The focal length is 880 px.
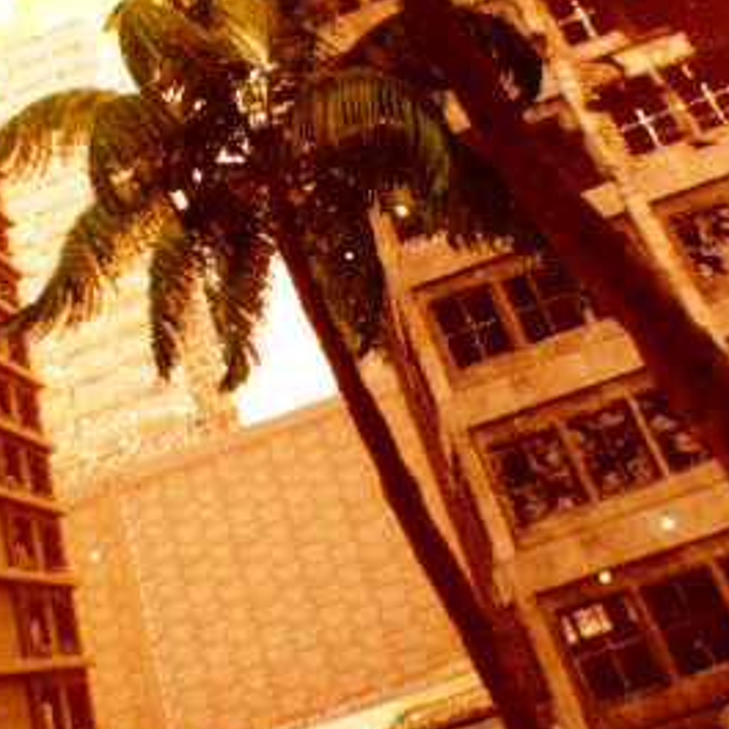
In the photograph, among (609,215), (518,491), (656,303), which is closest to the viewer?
(656,303)

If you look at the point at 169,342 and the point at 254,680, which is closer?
the point at 169,342

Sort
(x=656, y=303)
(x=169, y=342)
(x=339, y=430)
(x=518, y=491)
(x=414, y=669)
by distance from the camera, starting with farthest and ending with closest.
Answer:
(x=339, y=430) → (x=414, y=669) → (x=518, y=491) → (x=169, y=342) → (x=656, y=303)

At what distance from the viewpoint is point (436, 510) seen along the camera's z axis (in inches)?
2423

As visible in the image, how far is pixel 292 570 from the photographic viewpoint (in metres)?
61.4

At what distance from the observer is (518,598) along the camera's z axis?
16.4m

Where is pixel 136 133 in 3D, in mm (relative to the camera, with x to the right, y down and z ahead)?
(-1593, -1615, 5806)

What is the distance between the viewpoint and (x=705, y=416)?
4.53 metres

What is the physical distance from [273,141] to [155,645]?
193ft

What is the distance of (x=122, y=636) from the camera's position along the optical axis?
61.3m

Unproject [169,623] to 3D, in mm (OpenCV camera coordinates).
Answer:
(-13444, 16870, 61262)

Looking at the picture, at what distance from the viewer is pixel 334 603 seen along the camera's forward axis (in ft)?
199

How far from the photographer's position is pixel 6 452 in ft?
123

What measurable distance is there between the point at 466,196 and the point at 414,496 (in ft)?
7.41

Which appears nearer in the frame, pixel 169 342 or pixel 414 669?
pixel 169 342

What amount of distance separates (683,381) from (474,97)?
2218 millimetres

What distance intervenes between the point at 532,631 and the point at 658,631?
208cm

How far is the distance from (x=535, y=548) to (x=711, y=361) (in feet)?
40.7

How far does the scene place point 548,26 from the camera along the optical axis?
19.5 metres

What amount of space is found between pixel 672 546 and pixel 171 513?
2004 inches

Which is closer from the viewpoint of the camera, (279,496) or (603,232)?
(603,232)

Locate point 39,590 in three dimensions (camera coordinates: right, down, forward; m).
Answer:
(-12.75, 8.53, 34.69)

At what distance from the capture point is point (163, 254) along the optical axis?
278 inches
